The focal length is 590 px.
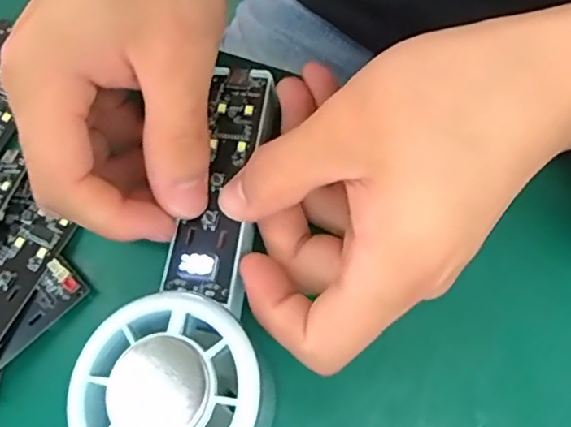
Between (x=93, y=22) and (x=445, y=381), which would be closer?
(x=93, y=22)

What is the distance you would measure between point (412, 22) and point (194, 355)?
0.265 meters

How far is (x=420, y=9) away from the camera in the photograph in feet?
1.172

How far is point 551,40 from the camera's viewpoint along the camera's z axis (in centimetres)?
17.5

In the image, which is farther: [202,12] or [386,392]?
[386,392]

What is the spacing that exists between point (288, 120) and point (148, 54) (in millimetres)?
62

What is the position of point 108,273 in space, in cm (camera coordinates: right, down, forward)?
(-7.5, 2.4, 25.3)

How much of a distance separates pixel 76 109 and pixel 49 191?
0.091ft

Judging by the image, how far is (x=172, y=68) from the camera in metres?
0.193

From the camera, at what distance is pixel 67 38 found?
18.2 cm

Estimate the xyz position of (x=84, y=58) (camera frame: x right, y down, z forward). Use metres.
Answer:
(-0.065, -0.050, 0.184)

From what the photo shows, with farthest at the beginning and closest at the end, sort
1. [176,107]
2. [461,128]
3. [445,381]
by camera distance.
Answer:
[445,381] → [176,107] → [461,128]

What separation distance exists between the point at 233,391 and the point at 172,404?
0.059ft

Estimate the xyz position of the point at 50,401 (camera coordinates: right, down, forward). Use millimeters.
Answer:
(-95, 75, 248)

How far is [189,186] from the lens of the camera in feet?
0.688

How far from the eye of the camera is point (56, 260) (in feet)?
0.807

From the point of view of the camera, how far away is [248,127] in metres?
0.228

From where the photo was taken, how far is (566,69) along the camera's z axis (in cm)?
17.6

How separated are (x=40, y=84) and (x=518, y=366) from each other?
19.7 centimetres

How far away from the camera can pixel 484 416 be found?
226 millimetres

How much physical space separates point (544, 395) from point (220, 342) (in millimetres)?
126

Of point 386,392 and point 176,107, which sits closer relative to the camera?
point 176,107

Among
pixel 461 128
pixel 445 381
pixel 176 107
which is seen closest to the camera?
pixel 461 128
